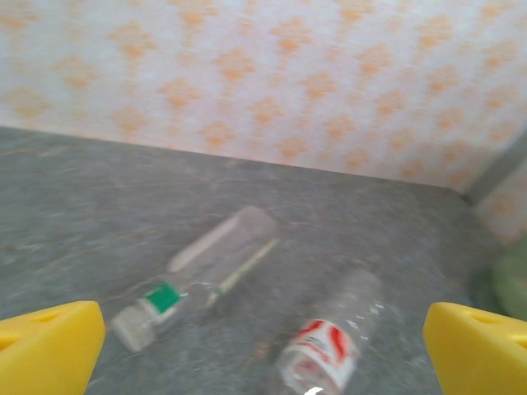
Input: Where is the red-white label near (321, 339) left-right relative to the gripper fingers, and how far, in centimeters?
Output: 5.6cm to the right
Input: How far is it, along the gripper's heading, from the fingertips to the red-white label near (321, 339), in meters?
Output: approximately 0.152m
